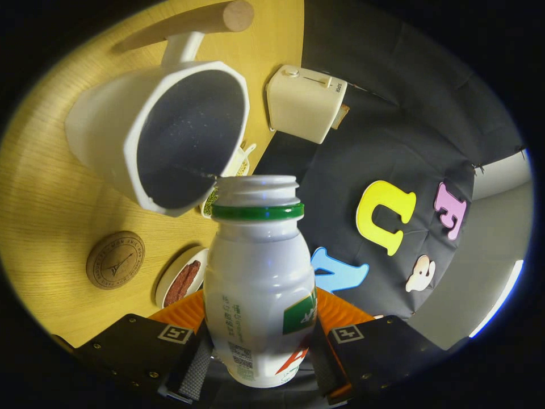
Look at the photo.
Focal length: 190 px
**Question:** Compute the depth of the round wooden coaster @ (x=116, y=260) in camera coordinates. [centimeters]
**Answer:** 15.2 cm

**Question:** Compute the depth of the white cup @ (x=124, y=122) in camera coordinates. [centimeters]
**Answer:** 4.0 cm

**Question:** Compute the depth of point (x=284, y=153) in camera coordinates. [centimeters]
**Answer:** 69.2 cm

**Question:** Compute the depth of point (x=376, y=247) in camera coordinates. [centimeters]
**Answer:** 68.1 cm

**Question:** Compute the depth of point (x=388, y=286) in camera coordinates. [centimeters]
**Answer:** 67.1 cm

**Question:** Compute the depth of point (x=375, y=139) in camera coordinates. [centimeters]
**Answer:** 70.3 cm

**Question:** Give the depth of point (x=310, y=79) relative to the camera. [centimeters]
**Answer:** 29.9 cm

